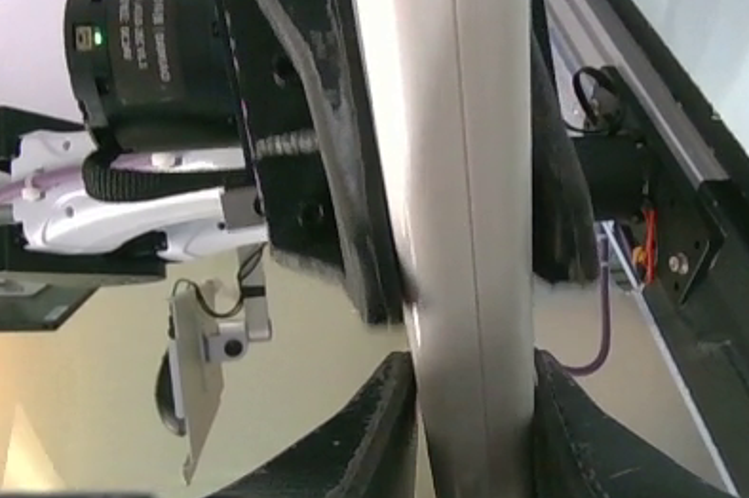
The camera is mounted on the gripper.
Should the TCP slide left or right to align with the black motor housing? Answer in JSON. Answer: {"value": "left"}
How far forward, along the gripper's axis, is the black motor housing from the tips of the jaws in centimetres? Answer in JSON. Answer: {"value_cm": 10.8}
